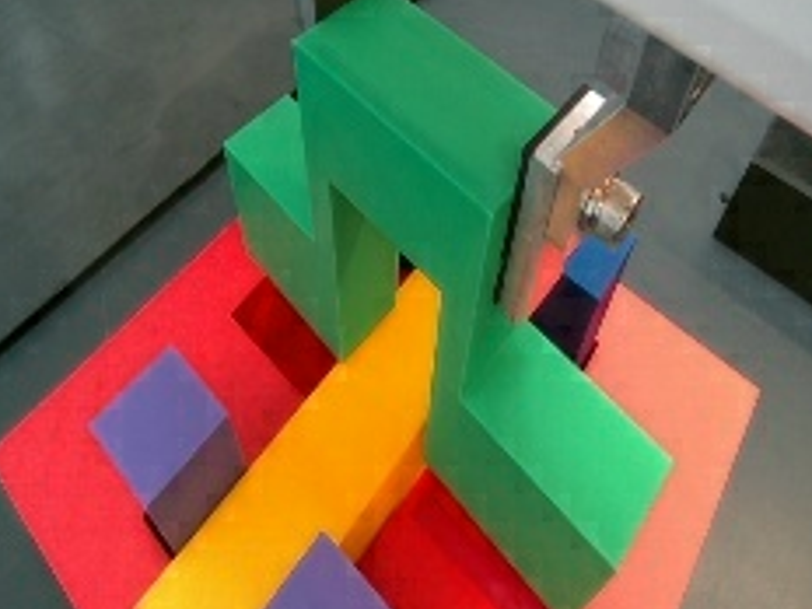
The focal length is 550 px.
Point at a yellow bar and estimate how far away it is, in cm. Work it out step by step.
Position in the image: (351, 453)
Edges: (258, 465), (368, 540)
Apparent size = √((368 − 258)² + (540 − 465)²) = 133 px
True size ≈ 4.3 cm
Depth = focal length × true size ÷ apparent size = 550 × 4.3 ÷ 133 = 17.8 cm
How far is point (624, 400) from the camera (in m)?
0.232
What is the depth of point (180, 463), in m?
0.159
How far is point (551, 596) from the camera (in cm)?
17.0
